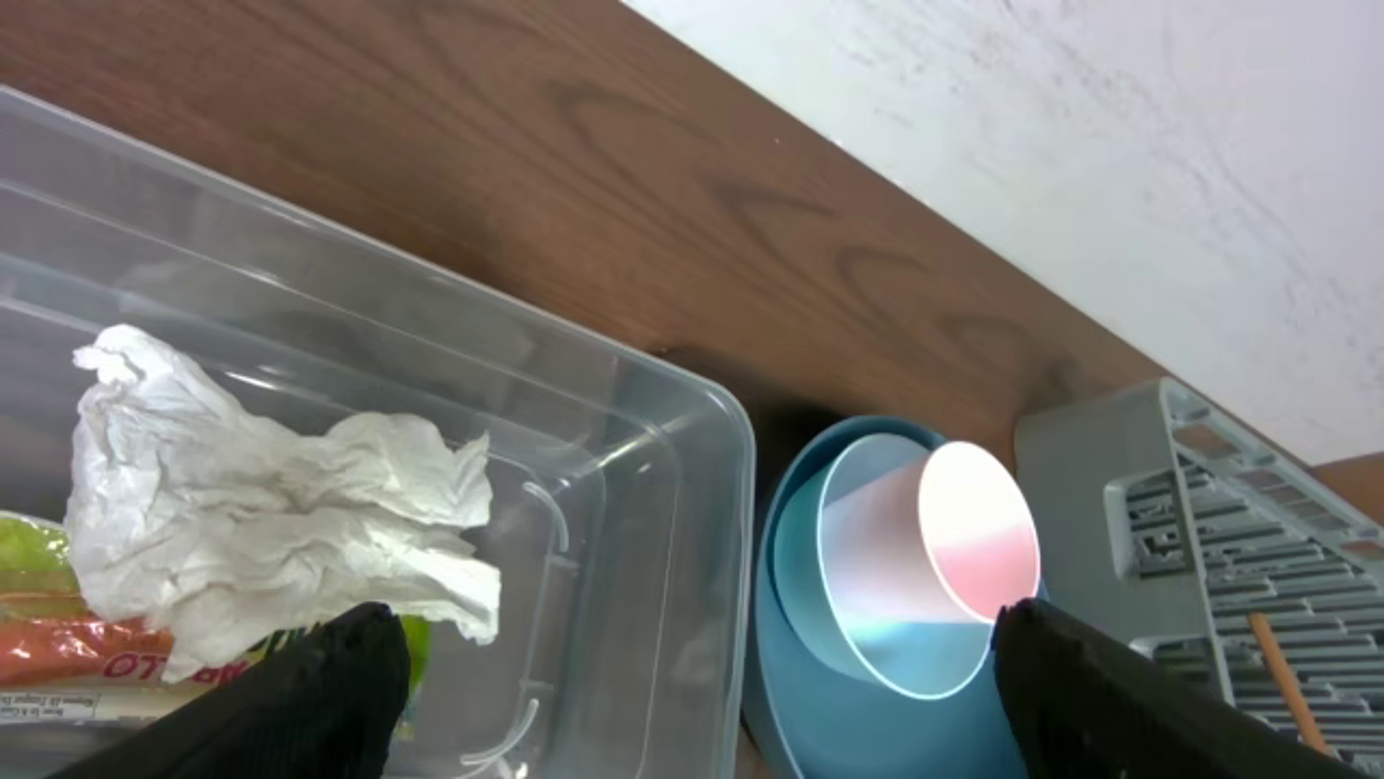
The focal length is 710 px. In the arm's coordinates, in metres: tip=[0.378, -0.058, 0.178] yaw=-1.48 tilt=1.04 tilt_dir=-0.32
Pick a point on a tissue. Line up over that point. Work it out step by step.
Tissue: at (258, 520)
Going straight down, the gripper lands at: (374, 687)
Offset right in the image ≈ -0.047 m
Offset up in the image ≈ 0.041 m
Image right, in the arm's axes = (cos(yaw), sin(yaw)) = (cos(-1.48), sin(-1.48)) = (0.091, -0.996)
Image up, in the arm's axes = (-sin(yaw), cos(yaw)) = (0.996, 0.091)
Move = offset right × image right + offset up × image up = -0.047 × (0.091, -0.996) + 0.041 × (0.996, 0.091) = (0.037, 0.051) m
Target = tip + move = (0.378, -0.058) + (0.037, 0.051) = (0.415, -0.007) m
Distance to move = √(0.037² + 0.051²) = 0.063 m
Lined up already (within 0.02 m)? 0.063 ≥ 0.02, so no
